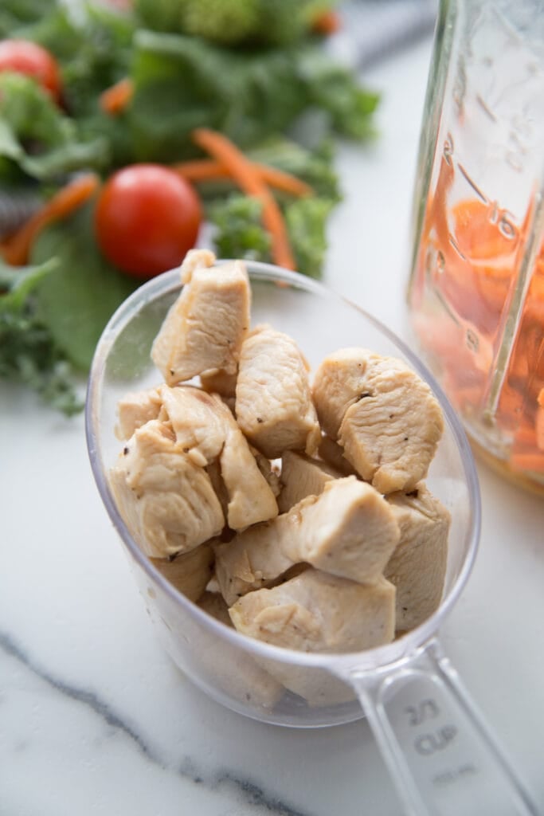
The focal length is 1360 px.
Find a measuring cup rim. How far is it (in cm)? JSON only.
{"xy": [182, 602], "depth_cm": 23.4}
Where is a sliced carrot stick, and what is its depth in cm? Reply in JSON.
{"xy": [249, 188], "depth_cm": 33.8}
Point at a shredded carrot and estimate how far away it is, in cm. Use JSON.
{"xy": [225, 173], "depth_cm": 34.4}
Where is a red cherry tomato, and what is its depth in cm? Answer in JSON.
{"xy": [146, 219], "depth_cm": 32.1}
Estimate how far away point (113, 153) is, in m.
0.35
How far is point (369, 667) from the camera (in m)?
0.23
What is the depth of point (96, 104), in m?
0.36
